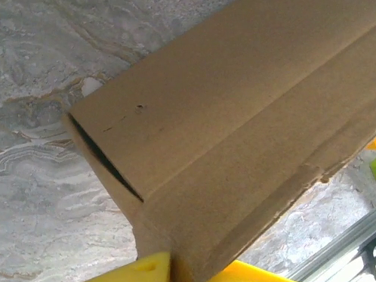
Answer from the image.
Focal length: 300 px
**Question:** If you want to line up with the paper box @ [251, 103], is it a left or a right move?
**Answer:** right

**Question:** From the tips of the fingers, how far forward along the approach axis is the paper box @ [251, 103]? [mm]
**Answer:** 50

